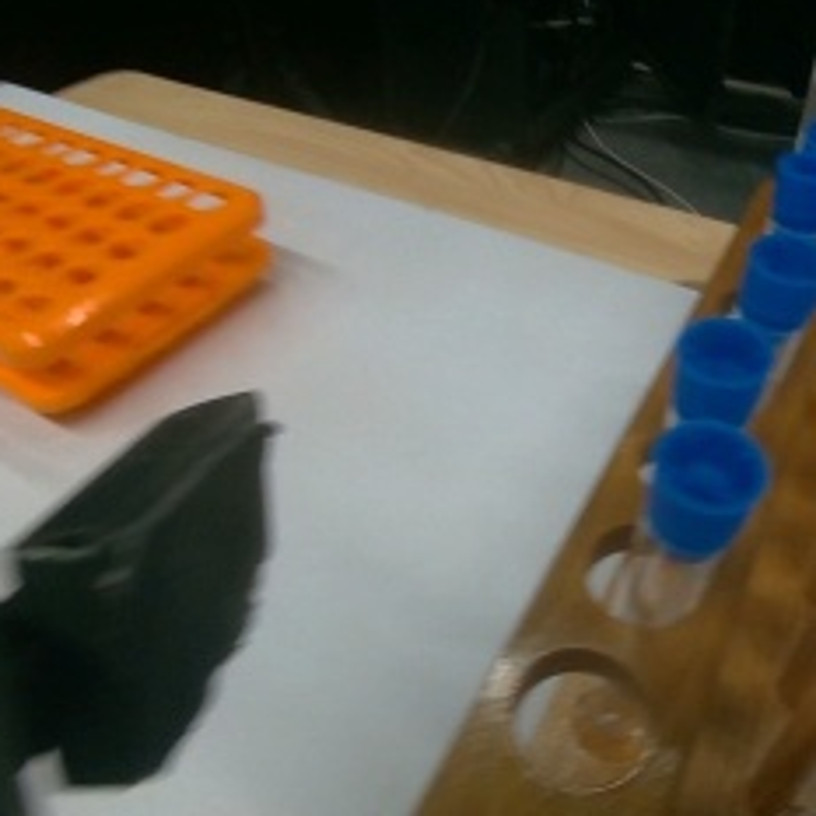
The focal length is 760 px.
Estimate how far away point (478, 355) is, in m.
0.323
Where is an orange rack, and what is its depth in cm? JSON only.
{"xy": [43, 246], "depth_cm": 30.9}
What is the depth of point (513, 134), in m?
1.656
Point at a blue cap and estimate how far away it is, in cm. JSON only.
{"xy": [709, 488], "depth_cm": 11.7}
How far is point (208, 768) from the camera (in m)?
0.202
